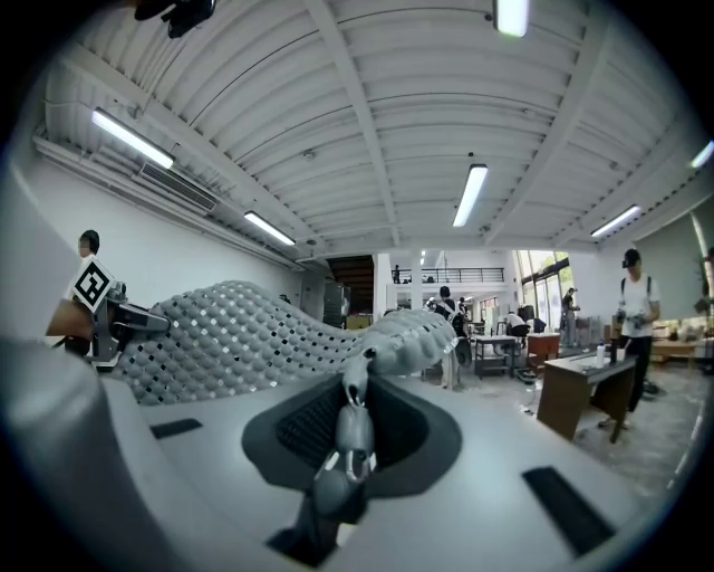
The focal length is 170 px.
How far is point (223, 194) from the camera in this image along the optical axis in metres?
1.954

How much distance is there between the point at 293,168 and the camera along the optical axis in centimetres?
169.7

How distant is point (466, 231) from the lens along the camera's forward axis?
9.580 ft

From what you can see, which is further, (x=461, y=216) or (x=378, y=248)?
(x=378, y=248)

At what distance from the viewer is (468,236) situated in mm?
3043

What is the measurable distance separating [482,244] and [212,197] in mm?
4789

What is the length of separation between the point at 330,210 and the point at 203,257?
256.3 cm

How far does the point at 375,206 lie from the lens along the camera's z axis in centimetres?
245.5

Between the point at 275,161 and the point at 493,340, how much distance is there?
13.697 ft

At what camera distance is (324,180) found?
1.928 metres

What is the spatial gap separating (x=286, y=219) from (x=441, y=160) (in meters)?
2.443

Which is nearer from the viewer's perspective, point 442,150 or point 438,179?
point 442,150

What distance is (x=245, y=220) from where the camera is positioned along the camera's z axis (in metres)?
2.745

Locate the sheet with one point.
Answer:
(244, 331)

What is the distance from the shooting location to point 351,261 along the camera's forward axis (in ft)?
13.830

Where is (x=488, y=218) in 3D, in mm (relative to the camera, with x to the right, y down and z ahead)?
(2226, -1200, 2381)

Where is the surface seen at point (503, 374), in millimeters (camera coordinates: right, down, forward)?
(2711, 1633, 2380)

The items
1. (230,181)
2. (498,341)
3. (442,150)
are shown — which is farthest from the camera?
(498,341)
